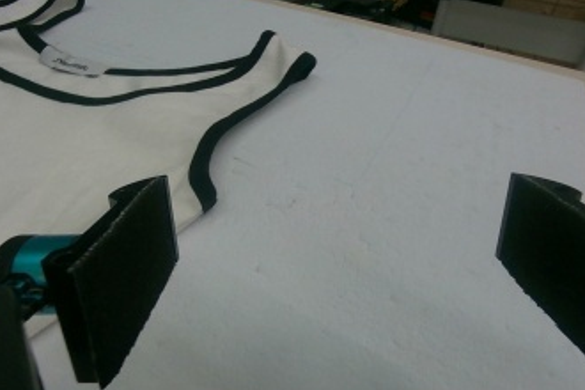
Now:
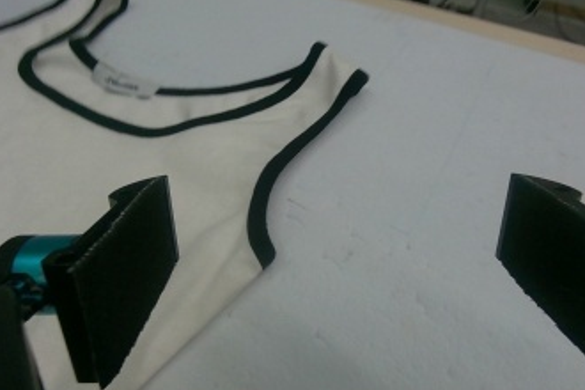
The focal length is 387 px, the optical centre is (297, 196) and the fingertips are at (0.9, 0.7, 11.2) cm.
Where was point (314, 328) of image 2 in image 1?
[255, 263]
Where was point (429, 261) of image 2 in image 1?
[373, 207]
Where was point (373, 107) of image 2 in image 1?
[320, 87]
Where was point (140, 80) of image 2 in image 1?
[90, 62]
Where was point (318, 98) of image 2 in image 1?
[267, 77]
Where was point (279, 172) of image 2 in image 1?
[224, 132]
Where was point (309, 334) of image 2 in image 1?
[249, 268]
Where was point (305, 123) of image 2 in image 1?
[254, 96]
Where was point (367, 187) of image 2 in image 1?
[313, 148]
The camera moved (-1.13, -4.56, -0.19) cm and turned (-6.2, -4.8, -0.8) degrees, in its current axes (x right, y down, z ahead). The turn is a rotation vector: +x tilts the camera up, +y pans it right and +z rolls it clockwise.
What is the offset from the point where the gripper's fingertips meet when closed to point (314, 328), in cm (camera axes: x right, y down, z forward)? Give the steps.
Match in image 1: (255, 263)
Lens distortion: small
Without the rotation = (255, 263) rotated by (6.2, 4.8, 0.8) degrees = (287, 220)
Disparity in y = 220 − 328 = -108 px
Pixels from centre = 220 − 196 = 24 px
Depth = (focal length × move down − pixels from centre × move ahead) / disparity = (387 × (-4.56) − 24 × (-0.19)) / (-108) = (-1764.72 − (-4.56)) / (-108) = -1760.16 / (-108) = 16.3 cm
Right of the camera = (x − centre x) × depth / focal length = (314 − 297) × 16.3 / 387 = 0.7 cm
Down from the camera = (y − centre y) × depth / focal length = (328 − 196) × 16.3 / 387 = 5.6 cm
From the fingertips = (right, down, depth) − fingertips = (0.7, 5.6, 16.3) − (0.9, 0.7, 11.2) = (-0.2, 4.9, 5.1) cm
Would closing now pinch that exact spot? no
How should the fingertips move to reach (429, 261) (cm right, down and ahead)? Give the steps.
Match in image 1: (373, 207)
Lens distortion: small
Without the rotation = (373, 207) rotated by (6.2, 4.8, 0.8) degrees = (408, 166)
Disparity in y = 166 − 261 = -95 px
Pixels from centre = 166 − 196 = -30 px
Depth = (focal length × move down − pixels from centre × move ahead) / disparity = (387 × (-4.56) − (-30) × (-0.19)) / (-95) = (-1764.72 − 5.7) / (-95) = -1770.42 / (-95) = 18.6 cm
Right of the camera = (x − centre x) × depth / focal length = (429 − 297) × 18.6 / 387 = 6.3 cm
Down from the camera = (y − centre y) × depth / focal length = (261 − 196) × 18.6 / 387 = 3.1 cm
From the fingertips = (right, down, depth) − fingertips = (6.3, 3.1, 18.6) − (0.9, 0.7, 11.2) = (5.4, 2.4, 7.4) cm
Would closing now pinch that exact spot? no
